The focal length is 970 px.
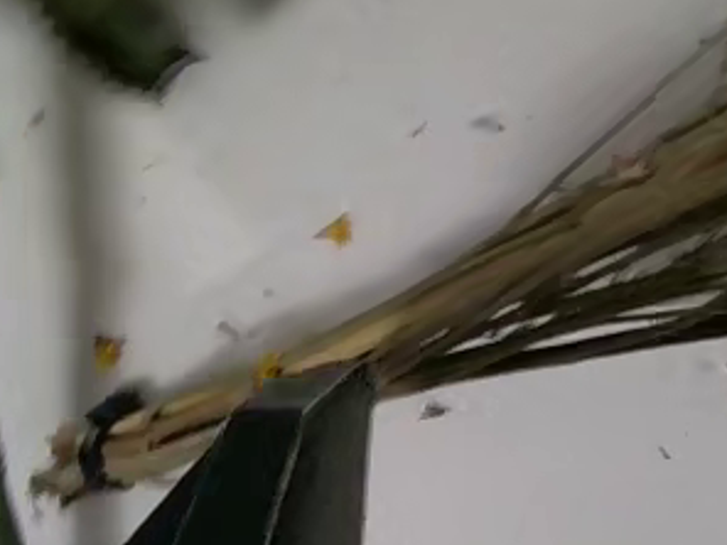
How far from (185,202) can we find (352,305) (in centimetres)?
3.1

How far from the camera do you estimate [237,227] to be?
15.3cm

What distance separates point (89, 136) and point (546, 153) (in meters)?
0.073

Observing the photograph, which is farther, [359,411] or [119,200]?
[119,200]

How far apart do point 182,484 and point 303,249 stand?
0.244ft

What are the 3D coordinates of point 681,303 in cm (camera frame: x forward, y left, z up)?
(11.5, -3.9, -0.4)

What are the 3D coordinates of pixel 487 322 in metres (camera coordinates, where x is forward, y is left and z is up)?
(0.130, -0.017, -0.007)

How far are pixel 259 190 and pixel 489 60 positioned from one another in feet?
0.136

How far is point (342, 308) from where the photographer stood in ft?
0.489

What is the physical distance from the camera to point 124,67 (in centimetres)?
14.4

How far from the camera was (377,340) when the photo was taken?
0.461ft

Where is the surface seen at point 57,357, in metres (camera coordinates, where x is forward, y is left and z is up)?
(0.177, 0.053, -0.015)

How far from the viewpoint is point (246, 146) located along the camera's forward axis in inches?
5.78

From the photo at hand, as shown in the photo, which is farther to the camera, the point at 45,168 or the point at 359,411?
the point at 45,168

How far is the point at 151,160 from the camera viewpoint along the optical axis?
15.5cm

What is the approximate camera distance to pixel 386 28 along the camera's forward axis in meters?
0.132

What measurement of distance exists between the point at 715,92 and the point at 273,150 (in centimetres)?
6.4

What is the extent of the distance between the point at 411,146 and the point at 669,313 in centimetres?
4.3

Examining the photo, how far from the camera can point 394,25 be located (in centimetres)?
13.1

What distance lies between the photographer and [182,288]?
0.161 meters
